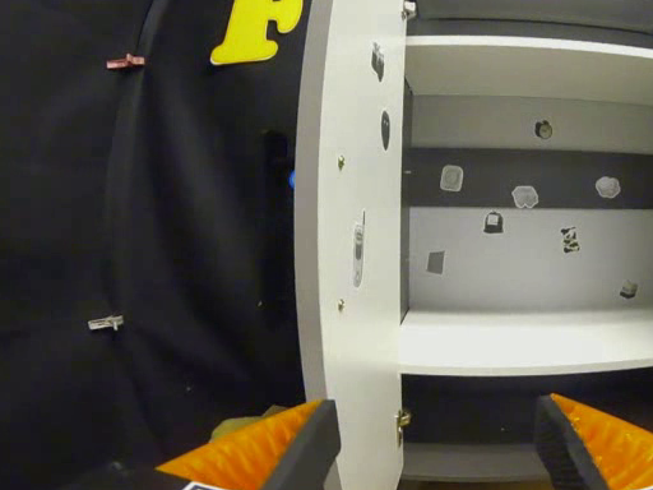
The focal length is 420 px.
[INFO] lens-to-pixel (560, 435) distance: 0.109 metres
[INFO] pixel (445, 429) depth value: 0.630 metres
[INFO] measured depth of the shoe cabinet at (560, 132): 0.632 metres
